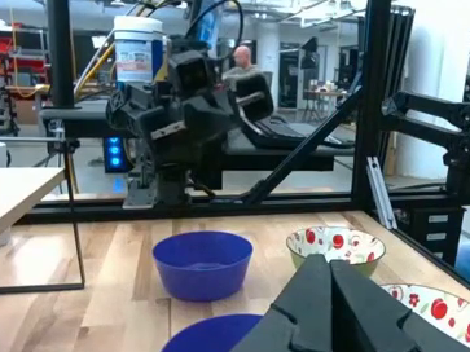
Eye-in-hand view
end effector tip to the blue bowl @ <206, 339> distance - 27.7 centimetres
